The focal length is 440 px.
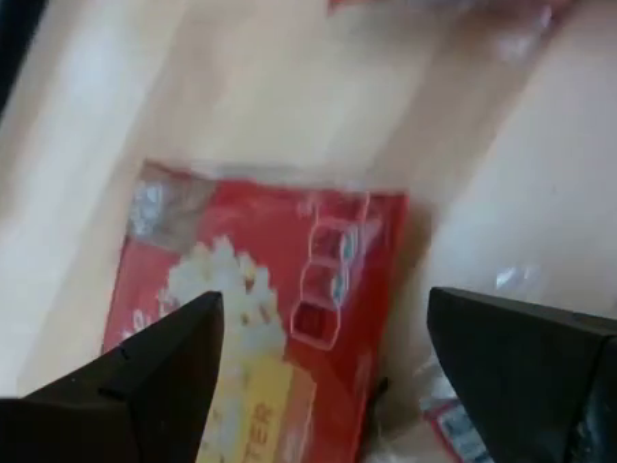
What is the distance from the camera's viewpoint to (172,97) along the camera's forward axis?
183 mm

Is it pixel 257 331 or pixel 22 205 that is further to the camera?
pixel 22 205

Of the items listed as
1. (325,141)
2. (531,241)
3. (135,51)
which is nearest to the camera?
(531,241)

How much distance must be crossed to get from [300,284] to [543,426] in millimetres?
69

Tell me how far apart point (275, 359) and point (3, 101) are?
0.707 feet

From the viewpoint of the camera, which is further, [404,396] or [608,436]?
[404,396]

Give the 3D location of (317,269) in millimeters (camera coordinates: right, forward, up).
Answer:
(2, 122, -11)

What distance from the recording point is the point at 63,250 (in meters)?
0.19

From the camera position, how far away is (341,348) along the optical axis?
118 mm

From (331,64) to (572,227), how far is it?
90 mm

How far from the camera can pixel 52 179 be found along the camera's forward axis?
0.20 meters

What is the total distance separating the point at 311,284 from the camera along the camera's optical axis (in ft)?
0.40

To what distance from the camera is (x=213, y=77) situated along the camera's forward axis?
175 millimetres

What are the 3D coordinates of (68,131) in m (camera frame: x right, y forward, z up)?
(-0.116, 0.207, 0.048)

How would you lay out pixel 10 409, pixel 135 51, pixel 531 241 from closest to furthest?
pixel 10 409
pixel 531 241
pixel 135 51

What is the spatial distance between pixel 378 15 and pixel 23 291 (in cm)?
19.3

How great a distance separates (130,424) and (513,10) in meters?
0.14

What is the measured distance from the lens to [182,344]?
7.6cm

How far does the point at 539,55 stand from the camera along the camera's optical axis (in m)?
0.13

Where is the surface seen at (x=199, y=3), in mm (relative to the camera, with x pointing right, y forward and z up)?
(-47, 187, 98)

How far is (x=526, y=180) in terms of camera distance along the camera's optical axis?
12.2cm

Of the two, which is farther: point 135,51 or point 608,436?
point 135,51

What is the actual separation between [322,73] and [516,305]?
0.10 meters
